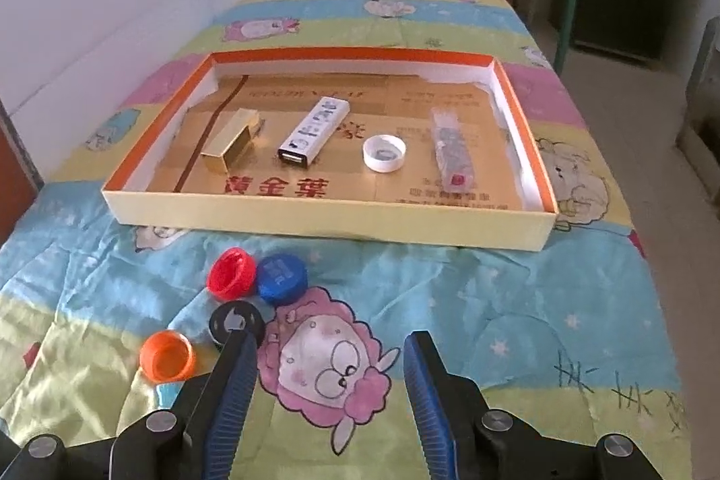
If the picture loses rows of pixels from its top, does the white cap at x=383, y=150 outlast the smaller orange cap at x=166, y=356?
a) yes b) no
b
If the image is turned a quarter turn clockwise, does the smaller orange cap at x=166, y=356 end up higher or lower than the blue cap at x=282, y=275?
a) higher b) lower
a
In image terms, which way, right or left, should the gripper shift to go from the smaller orange cap at x=166, y=356 over to the white cap at x=383, y=150?
a) left b) right
b
If the screen darkens row by row starting at the top, which of the smaller orange cap at x=166, y=356 or the white cap at x=383, y=150 goes dark first?
a) the white cap b) the smaller orange cap
a
Leaving out the nearer of the smaller orange cap at x=166, y=356 and the white cap at x=383, y=150 to the camera, is the white cap at x=383, y=150 the one left?
a) yes b) no
a
